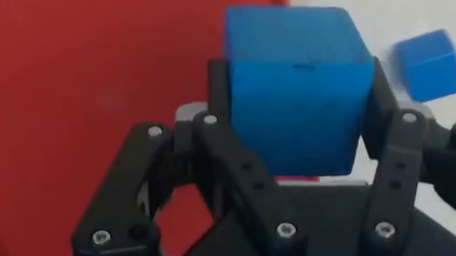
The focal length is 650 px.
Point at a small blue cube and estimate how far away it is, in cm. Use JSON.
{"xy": [428, 57], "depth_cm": 38.0}
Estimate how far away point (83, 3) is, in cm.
39.4
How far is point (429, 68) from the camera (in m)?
0.379
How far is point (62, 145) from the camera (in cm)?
45.7
